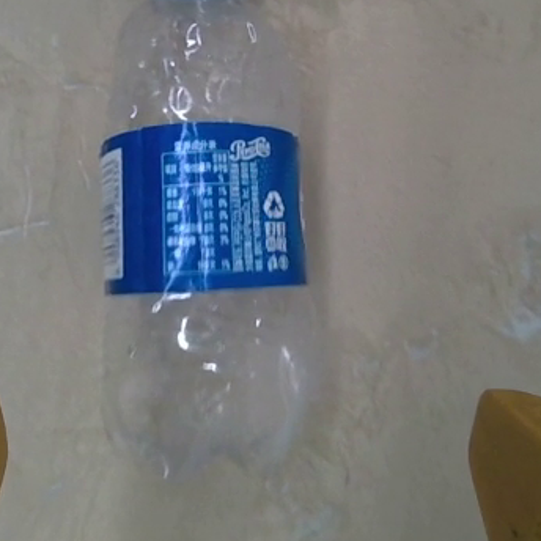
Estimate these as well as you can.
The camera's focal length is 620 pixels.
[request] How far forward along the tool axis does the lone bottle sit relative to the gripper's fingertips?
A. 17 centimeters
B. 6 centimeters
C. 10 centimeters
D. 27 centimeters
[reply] B
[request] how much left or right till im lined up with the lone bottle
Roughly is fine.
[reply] 1 centimeter left
